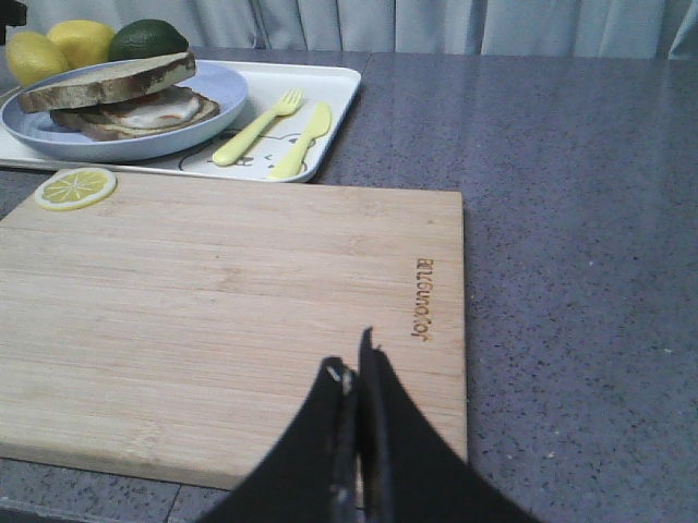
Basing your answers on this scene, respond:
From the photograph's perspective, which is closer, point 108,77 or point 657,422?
point 657,422

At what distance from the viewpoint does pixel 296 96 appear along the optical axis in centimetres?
58.2

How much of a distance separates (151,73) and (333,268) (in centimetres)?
25.8

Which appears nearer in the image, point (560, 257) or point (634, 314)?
point (634, 314)

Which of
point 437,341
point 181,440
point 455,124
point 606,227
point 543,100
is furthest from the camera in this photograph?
point 543,100

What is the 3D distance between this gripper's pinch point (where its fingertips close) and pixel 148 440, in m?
0.169

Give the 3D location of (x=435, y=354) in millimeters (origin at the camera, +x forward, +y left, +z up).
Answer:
(279, -47, -55)

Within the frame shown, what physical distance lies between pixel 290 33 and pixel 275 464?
2.426 ft

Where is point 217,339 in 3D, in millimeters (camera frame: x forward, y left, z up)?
(293, 70, -49)

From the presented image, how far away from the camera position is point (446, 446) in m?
0.078

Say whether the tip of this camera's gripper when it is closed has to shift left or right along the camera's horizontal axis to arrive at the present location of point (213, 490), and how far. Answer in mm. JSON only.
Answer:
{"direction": "left", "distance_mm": 62}

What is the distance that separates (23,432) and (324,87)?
472 millimetres

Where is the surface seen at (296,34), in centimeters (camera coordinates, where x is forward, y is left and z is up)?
(73.6, 6.7, 29.3)

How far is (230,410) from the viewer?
0.257 metres

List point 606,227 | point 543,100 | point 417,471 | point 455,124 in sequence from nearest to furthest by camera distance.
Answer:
point 417,471
point 606,227
point 455,124
point 543,100

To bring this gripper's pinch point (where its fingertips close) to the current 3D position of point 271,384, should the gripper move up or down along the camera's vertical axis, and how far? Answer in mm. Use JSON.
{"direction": "down", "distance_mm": 35}

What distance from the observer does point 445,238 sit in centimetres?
35.9

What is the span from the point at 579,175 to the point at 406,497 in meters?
0.442

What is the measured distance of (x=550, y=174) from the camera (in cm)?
45.7

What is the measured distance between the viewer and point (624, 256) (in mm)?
366

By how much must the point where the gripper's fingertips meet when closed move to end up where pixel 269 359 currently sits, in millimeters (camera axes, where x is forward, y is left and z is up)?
(164, 42, -26)

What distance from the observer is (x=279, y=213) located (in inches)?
15.28

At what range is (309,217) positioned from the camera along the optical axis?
38.3 centimetres

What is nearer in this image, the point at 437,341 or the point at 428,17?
the point at 437,341

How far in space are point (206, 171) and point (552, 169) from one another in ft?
0.982

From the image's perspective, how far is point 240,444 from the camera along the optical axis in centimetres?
24.3

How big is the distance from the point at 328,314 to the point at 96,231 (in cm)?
18.5
